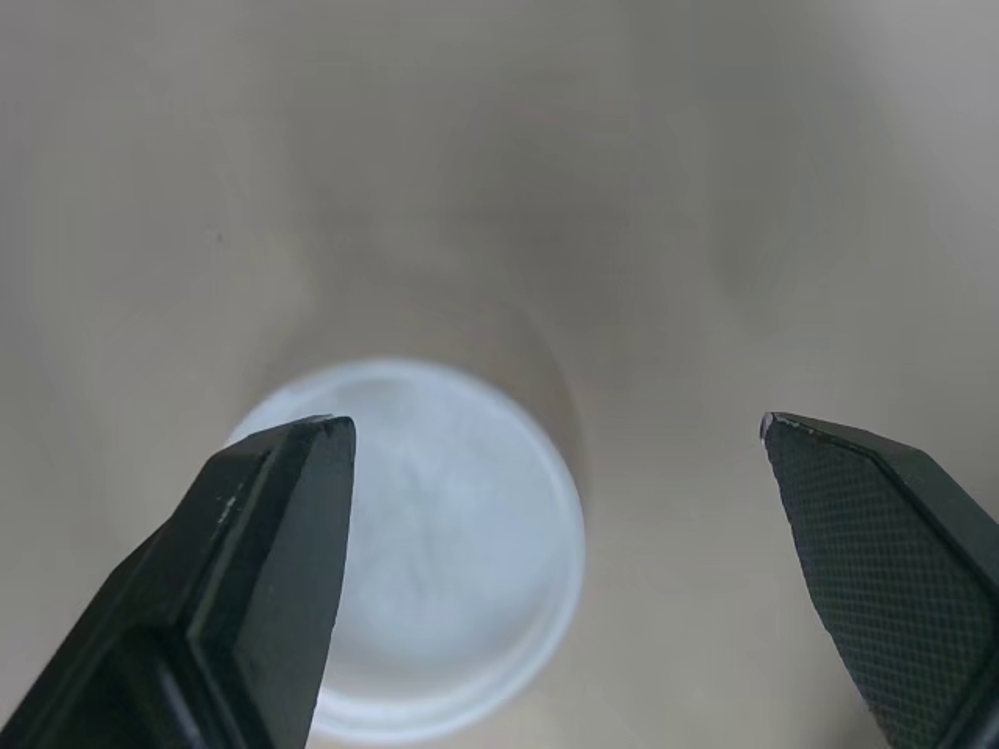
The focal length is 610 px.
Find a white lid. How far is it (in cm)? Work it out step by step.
Pixel: (465, 546)
Opposite edges: (373, 360), (476, 719)
Span in the image = √((476 − 373)² + (719 − 360)²) = 373 px
Physical span ≈ 6.8 cm
Depth = focal length × physical span ÷ span in the image = 610 × 6.8 ÷ 373 = 11.1 cm
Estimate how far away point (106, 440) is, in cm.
10.9
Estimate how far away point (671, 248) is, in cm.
12.0
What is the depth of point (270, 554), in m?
0.065
